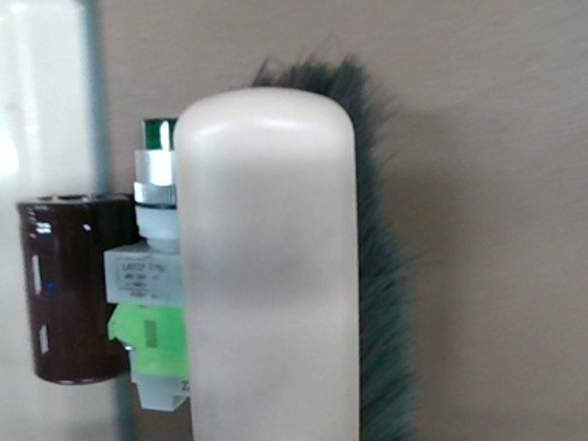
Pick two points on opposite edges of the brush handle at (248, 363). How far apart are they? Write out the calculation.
Real size ~ 3.9 cm
Edge pixels: (190, 366), (357, 359)
Size in pixels = sqrt((357 - 190)**2 + (366 - 359)**2) = 167 px
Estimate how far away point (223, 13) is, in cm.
16.6
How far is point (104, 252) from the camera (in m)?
0.16
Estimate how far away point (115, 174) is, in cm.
18.4
